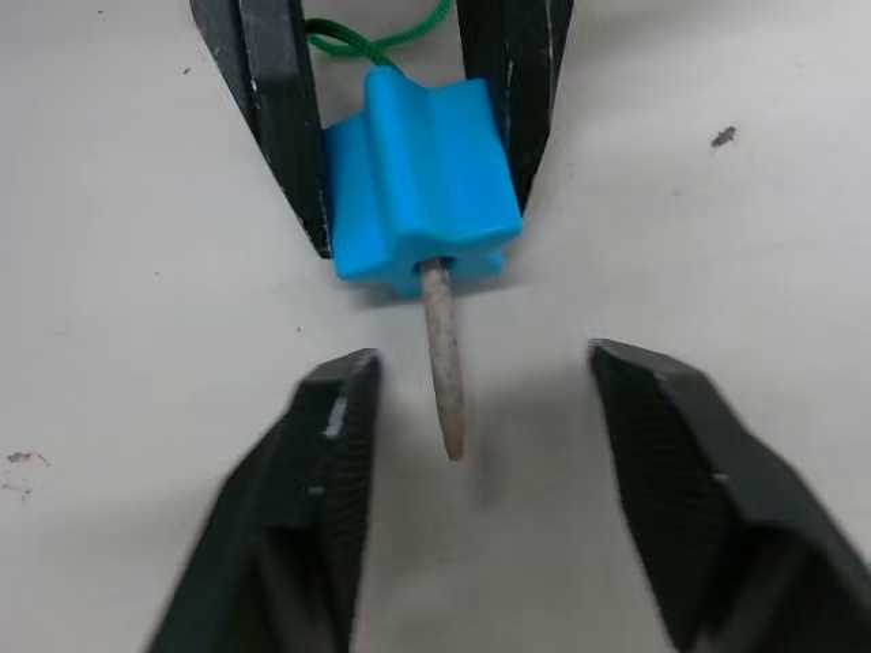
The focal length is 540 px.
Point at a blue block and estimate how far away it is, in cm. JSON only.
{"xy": [418, 163], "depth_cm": 8.7}
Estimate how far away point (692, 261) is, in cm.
10.7
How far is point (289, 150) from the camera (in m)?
0.089
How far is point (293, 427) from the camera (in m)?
0.074
